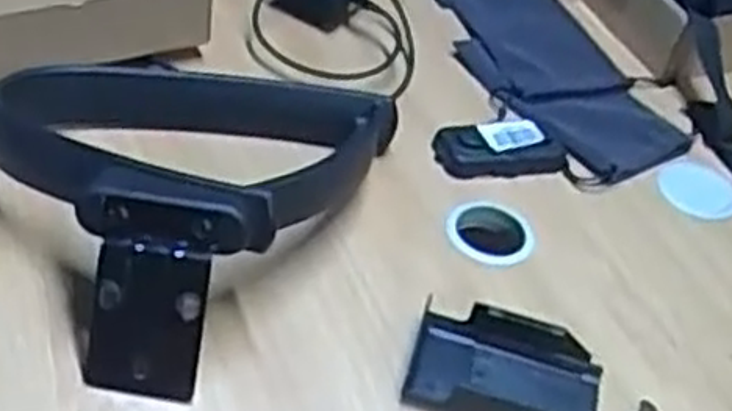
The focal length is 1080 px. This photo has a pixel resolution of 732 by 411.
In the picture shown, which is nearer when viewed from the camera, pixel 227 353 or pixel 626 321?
pixel 227 353

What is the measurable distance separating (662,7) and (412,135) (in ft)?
0.990

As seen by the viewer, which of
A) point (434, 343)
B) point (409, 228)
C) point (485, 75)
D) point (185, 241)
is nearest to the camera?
point (185, 241)

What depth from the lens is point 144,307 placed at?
69.0 centimetres

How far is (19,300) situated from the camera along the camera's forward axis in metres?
0.740

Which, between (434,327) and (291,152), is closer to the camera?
(434,327)

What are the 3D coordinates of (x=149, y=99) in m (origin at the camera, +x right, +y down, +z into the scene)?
(-0.177, -0.087, 0.871)

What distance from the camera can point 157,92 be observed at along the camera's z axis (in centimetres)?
87.1

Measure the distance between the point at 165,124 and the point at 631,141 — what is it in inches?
16.31

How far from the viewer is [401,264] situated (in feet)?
2.662

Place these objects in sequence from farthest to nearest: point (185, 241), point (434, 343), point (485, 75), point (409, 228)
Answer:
point (485, 75)
point (409, 228)
point (434, 343)
point (185, 241)

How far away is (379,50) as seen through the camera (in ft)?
3.451

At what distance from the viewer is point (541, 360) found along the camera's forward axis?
0.767 m

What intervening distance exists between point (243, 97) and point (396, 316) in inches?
9.29

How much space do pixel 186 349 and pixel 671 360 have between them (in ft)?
1.169

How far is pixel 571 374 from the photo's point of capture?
766mm

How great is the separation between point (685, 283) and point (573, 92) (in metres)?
0.234

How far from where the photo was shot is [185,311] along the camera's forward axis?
0.691 metres

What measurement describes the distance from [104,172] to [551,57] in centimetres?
51.7

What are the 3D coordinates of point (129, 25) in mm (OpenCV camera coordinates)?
(-203, -154, 909)

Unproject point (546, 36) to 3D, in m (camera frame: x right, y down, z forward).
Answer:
(0.177, -0.167, 1.083)

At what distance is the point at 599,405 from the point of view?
75.3 centimetres

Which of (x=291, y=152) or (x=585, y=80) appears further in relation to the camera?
(x=585, y=80)
